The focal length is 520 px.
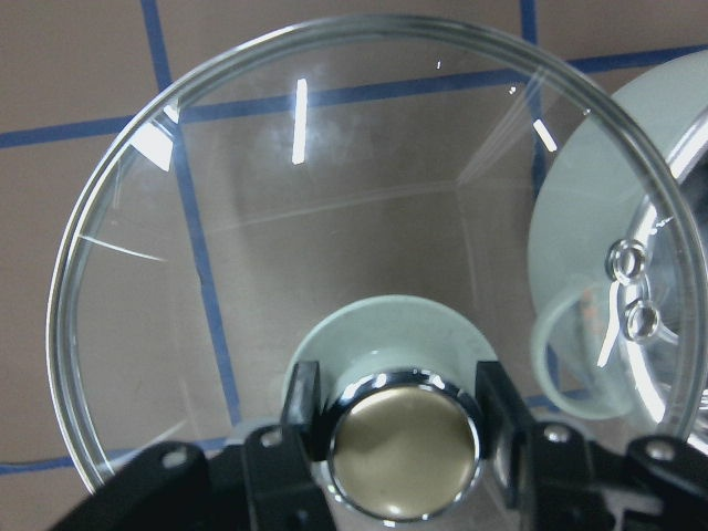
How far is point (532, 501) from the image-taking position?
83 millimetres

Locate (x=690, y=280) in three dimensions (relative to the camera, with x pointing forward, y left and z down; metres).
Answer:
(0.195, -0.124, 0.006)

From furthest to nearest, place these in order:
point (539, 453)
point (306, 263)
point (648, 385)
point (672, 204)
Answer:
point (306, 263) > point (648, 385) > point (672, 204) > point (539, 453)

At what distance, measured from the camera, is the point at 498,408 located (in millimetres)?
128

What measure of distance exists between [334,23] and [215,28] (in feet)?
0.637

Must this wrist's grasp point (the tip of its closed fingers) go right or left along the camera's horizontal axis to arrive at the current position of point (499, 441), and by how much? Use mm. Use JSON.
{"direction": "right", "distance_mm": 23}

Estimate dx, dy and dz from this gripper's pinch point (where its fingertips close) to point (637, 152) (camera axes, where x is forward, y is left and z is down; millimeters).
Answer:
(27, -88, -79)

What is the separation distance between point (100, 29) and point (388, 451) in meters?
0.328

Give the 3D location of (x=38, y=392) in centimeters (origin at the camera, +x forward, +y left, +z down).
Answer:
(38.9, 24.5, 9.7)

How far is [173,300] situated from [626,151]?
29.6cm

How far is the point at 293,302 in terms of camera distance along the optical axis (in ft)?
1.221

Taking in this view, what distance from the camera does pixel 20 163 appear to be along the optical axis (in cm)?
35.0

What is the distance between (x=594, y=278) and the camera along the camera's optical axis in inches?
8.98

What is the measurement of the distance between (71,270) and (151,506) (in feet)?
0.394

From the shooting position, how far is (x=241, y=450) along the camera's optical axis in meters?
0.106

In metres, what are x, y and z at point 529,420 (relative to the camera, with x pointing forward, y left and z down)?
(0.116, -0.037, 0.035)

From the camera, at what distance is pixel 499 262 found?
37.1 centimetres

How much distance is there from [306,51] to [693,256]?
160 millimetres

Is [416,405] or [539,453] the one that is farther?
[416,405]

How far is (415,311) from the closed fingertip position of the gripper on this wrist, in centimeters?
2.4

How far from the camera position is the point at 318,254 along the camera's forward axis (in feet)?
1.197

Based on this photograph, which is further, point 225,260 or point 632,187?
point 225,260

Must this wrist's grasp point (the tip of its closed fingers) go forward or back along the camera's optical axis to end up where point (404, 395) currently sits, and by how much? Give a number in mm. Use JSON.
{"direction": "back", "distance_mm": 26}

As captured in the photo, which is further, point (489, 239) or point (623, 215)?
point (489, 239)

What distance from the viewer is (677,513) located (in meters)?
0.093

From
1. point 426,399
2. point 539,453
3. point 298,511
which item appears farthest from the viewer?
point 426,399

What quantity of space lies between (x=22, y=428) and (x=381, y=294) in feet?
0.963
